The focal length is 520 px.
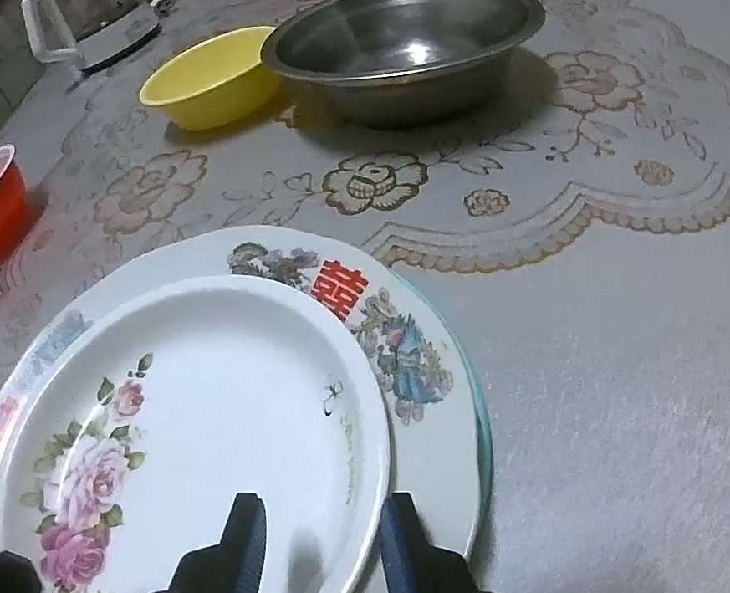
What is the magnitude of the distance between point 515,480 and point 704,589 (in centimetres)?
7.8

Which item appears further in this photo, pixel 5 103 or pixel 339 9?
pixel 5 103

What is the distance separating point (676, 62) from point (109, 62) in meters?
0.637

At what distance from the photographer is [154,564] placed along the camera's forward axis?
5.61 inches

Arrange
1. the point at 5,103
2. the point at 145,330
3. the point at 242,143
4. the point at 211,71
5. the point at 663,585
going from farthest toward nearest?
1. the point at 5,103
2. the point at 211,71
3. the point at 242,143
4. the point at 145,330
5. the point at 663,585

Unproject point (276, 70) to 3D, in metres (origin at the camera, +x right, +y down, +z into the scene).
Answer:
(-0.047, -0.130, 0.270)

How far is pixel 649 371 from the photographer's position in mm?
169

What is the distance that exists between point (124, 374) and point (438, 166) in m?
0.184

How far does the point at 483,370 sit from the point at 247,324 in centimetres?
8.8

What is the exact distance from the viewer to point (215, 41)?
381 millimetres

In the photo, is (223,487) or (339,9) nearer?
(223,487)

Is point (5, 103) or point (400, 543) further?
point (5, 103)

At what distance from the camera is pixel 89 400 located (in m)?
0.185

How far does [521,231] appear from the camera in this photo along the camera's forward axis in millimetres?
224

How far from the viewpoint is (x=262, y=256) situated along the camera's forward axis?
194 millimetres

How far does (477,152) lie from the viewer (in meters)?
0.267

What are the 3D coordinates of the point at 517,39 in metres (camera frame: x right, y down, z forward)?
(0.081, -0.137, 0.239)

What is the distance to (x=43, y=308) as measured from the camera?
0.276m

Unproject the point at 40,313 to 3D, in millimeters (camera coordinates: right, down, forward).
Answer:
(-199, 4, 274)

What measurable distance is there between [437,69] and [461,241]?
3.40 inches

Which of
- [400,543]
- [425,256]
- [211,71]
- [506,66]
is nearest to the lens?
[400,543]

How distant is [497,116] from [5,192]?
1.169 ft

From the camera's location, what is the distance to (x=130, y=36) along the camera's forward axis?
566mm
